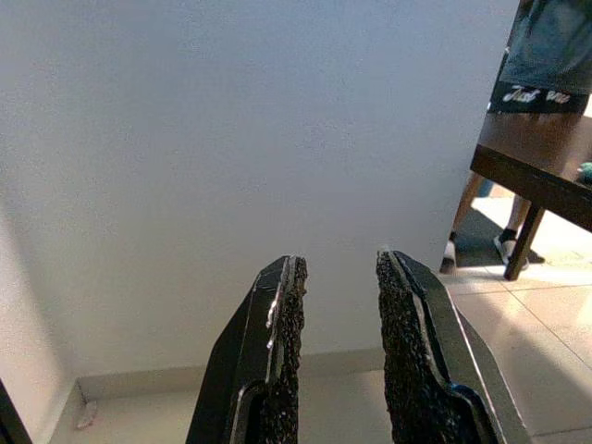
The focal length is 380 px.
depth of point (400, 285)	8.9 centimeters
point (65, 314) distance to camera	80.5 centimeters
point (370, 33) observed depth	65.6 centimeters
estimated depth of point (506, 270)	141.9 centimeters
point (334, 21) distance to camera	63.5 centimeters
